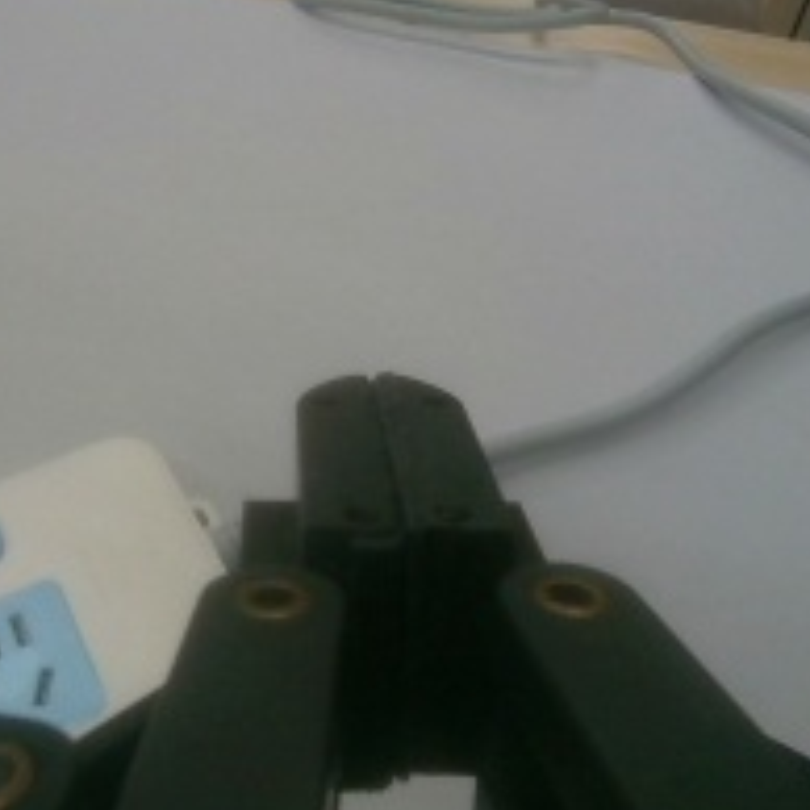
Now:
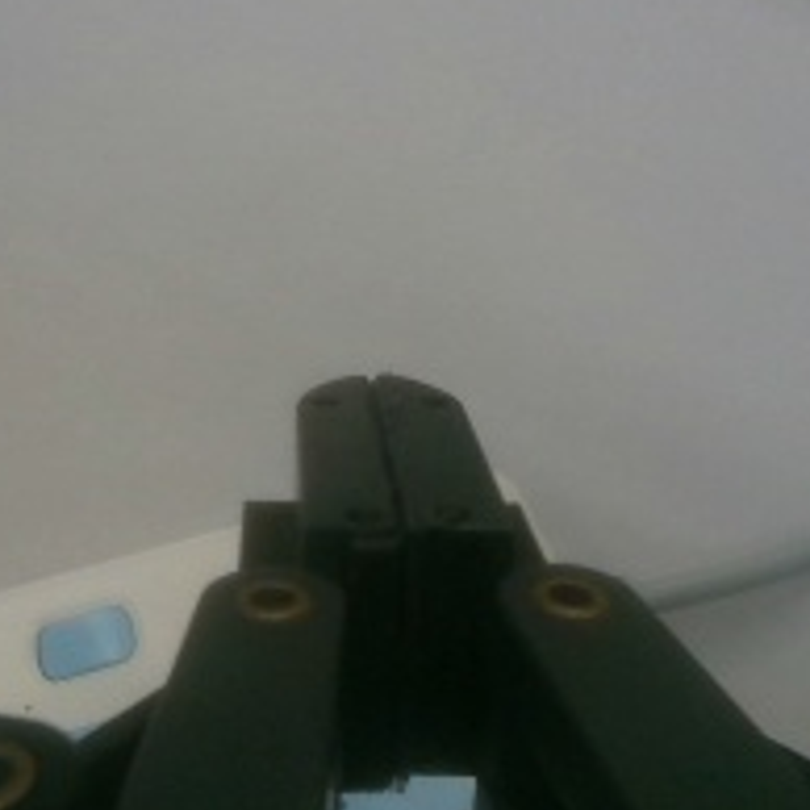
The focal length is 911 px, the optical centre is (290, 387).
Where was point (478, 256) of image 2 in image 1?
[164, 290]
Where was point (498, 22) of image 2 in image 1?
[185, 107]
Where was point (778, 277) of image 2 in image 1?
[418, 272]
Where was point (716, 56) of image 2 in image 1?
[366, 112]
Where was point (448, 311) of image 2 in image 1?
[138, 336]
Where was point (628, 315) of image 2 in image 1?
[293, 318]
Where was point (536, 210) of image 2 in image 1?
[215, 248]
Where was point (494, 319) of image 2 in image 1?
[178, 337]
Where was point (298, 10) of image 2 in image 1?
[9, 117]
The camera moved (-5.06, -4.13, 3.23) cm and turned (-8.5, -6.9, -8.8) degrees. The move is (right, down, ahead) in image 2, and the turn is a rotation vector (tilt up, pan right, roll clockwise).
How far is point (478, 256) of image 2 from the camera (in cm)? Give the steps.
Same point in image 1: (164, 290)
Lens distortion: small
Corrected for the turn = (164, 290) rotated by (8.5, 6.9, 8.8) degrees = (299, 142)
Disparity in x = 299 - 478 = -179 px
Pixels from centre = 299 - 290 = 9 px
Depth = (focal length * move right - pixels from centre * move ahead) / disparity = (911 * (-5.06) - 9 * 3.23) / (-179) = (-4609.66 - 29.07) / (-179) = -4638.73 / (-179) = 25.9 cm
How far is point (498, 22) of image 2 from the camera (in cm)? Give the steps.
Same point in image 1: (185, 107)
Lens distortion: small
Corrected for the turn = (185, 107) rotated by (8.5, 6.9, 8.8) degrees = (349, -53)
Disparity in x = 349 - 498 = -149 px
Pixels from centre = 349 - 290 = 59 px
Depth = (focal length * move right - pixels from centre * move ahead) / disparity = (911 * (-5.06) - 59 * 3.23) / (-149) = (-4609.66 - 190.57) / (-149) = -4800.23 / (-149) = 32.2 cm
